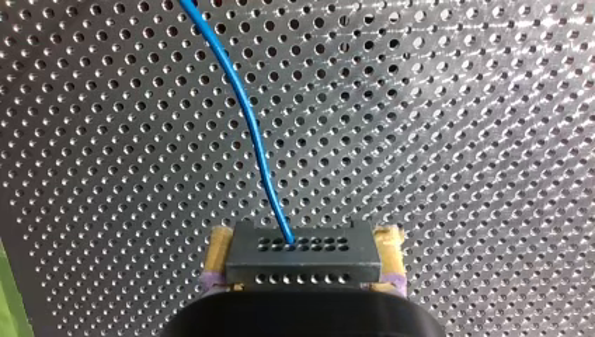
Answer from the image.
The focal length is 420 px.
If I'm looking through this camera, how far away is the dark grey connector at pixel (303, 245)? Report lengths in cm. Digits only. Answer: 11.6
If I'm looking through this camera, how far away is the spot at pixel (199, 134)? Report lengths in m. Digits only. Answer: 0.384
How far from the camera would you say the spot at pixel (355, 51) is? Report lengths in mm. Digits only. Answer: 347
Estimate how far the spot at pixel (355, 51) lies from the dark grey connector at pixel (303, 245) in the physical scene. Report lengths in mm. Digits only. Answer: 267
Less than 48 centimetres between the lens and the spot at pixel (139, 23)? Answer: Yes
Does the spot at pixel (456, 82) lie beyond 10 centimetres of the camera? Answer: Yes
